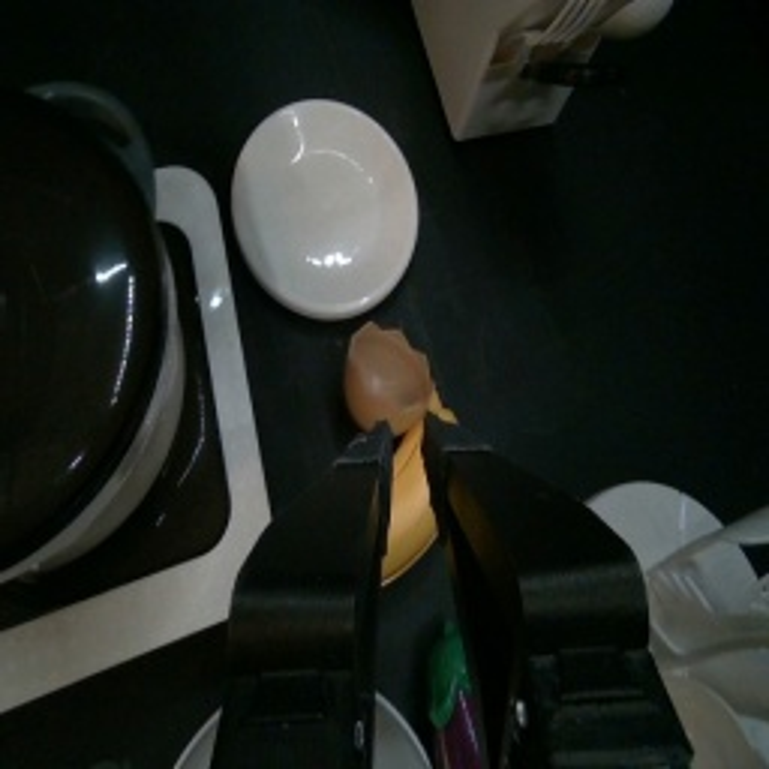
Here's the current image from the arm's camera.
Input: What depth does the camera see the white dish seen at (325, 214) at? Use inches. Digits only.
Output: 10.0
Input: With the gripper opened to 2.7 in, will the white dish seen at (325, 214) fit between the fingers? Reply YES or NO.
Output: NO
